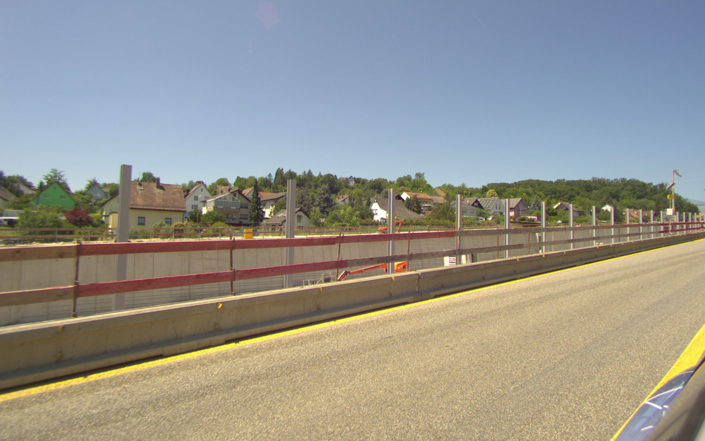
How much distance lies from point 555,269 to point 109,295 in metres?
28.6

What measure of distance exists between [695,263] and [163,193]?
217 feet

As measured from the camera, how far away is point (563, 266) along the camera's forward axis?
11.3 meters

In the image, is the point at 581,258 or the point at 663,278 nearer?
the point at 663,278

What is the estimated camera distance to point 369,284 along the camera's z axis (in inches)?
1559

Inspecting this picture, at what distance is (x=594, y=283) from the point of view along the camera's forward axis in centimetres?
865

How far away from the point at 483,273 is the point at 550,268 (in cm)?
325

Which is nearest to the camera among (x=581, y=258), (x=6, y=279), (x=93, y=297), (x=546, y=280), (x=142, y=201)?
(x=546, y=280)

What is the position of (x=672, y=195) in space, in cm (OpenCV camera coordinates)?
(2083, -160, 2508)

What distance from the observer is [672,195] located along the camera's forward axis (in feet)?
82.2

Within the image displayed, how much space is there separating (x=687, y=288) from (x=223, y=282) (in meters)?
30.8

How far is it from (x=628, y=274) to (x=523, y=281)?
137 inches

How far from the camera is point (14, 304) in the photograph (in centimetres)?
2399

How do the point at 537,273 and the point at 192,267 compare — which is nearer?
the point at 537,273

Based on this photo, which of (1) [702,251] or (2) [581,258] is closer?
(2) [581,258]

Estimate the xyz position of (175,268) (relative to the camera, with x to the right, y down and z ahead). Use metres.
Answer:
(-14.13, 3.63, 30.50)

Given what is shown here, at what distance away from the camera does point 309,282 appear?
38.3 m

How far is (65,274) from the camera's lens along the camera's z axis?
2594 cm

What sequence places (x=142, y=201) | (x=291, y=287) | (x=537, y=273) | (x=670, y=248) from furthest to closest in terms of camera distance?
(x=142, y=201), (x=291, y=287), (x=670, y=248), (x=537, y=273)

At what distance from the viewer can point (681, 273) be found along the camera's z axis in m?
10.00

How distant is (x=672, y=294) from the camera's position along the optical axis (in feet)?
24.2

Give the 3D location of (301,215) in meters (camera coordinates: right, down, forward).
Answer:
(-9.97, -0.97, 73.99)

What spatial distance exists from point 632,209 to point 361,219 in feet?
143
